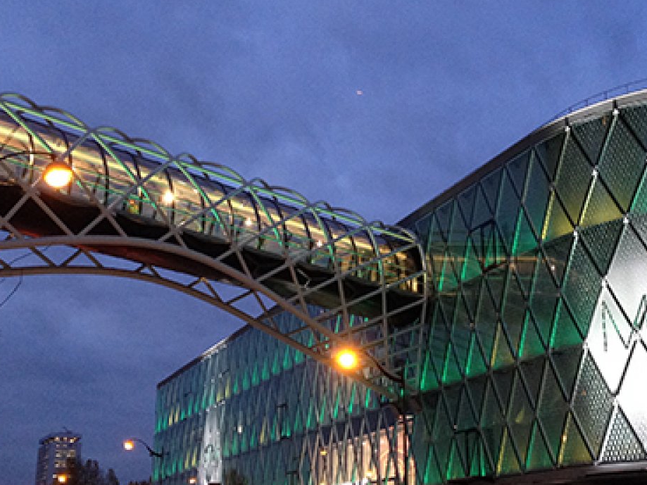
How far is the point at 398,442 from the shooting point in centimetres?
4213

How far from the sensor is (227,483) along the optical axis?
209 feet

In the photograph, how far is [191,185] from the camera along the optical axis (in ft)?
124

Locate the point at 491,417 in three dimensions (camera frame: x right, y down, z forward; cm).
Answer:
(638, 667, 3539)

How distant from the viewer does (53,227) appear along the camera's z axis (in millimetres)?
36586

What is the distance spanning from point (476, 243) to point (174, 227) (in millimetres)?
12083

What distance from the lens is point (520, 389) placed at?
3362 centimetres

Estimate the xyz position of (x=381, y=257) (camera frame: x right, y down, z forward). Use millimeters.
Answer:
(2485, 665, 39969)

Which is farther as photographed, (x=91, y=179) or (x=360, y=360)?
(x=360, y=360)

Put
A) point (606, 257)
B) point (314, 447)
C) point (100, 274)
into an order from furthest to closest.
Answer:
point (314, 447)
point (100, 274)
point (606, 257)

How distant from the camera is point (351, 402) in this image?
47114 mm

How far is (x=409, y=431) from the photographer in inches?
1628

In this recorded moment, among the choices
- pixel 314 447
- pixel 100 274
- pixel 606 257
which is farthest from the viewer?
pixel 314 447

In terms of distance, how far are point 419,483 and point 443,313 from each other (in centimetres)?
731

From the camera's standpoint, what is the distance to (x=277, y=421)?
2249 inches

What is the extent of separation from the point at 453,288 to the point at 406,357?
4.96 meters

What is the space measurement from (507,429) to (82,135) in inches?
748

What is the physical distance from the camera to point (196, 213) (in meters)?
36.1

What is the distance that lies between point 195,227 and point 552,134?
14.9 meters

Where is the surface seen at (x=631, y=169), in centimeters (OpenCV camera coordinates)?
(1021, -242, 3047)

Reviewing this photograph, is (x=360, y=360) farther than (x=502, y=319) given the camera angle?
Yes

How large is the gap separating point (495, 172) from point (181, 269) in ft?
45.7

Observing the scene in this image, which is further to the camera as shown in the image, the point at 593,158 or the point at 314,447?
the point at 314,447
